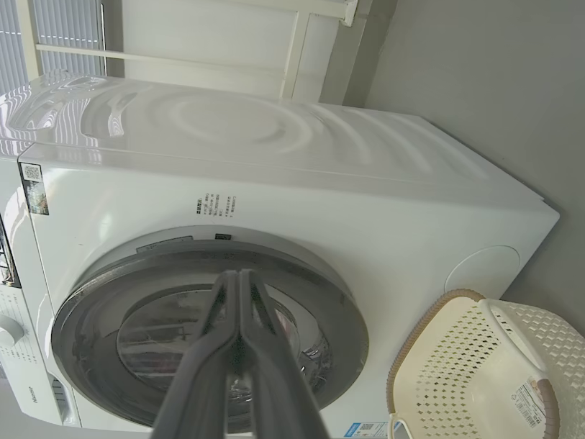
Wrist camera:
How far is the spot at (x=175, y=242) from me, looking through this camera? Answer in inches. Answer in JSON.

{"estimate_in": 16.1}

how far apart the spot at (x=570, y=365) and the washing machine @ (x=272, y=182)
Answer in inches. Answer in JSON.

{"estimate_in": 15.3}

